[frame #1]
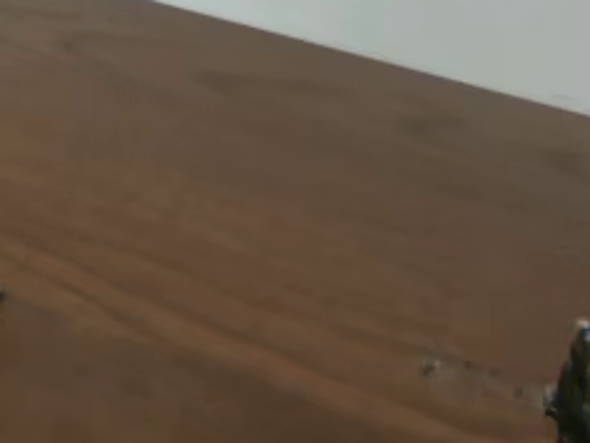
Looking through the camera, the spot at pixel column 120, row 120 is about 0.47 m away.
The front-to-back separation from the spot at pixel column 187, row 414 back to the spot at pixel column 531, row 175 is 0.22 m.
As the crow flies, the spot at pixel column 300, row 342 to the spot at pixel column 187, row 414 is 0.07 m.
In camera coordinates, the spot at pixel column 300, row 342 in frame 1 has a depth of 0.36 m.
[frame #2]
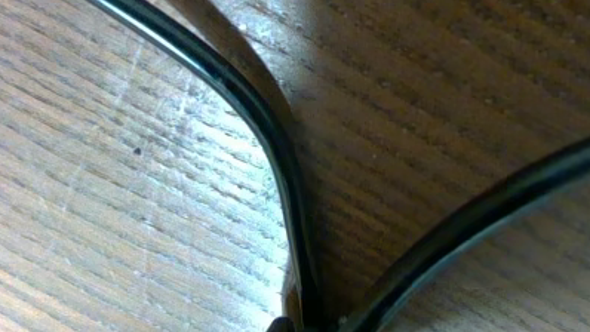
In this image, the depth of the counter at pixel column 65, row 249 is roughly 0.10 m.
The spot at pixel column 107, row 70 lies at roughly 0.08 m from the camera.
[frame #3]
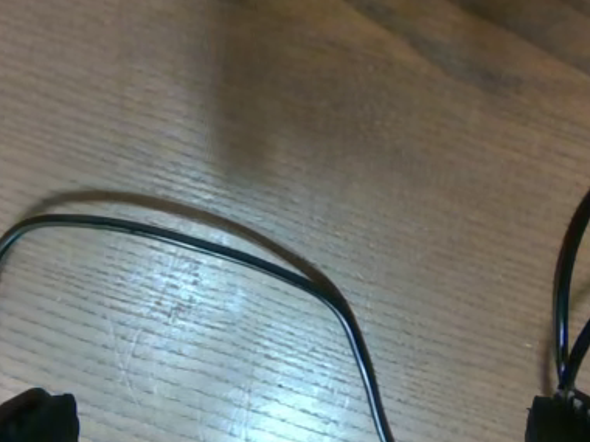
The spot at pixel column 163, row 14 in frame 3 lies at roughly 0.17 m from the camera.
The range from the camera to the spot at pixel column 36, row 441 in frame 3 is 0.08 m.
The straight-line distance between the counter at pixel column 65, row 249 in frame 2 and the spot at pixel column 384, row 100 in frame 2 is 0.07 m.
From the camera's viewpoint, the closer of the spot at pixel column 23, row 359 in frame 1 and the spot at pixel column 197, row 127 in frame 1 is the spot at pixel column 23, row 359 in frame 1.
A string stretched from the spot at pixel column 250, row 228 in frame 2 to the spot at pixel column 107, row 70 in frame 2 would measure 0.04 m.
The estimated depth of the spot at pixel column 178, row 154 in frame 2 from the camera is 0.08 m.
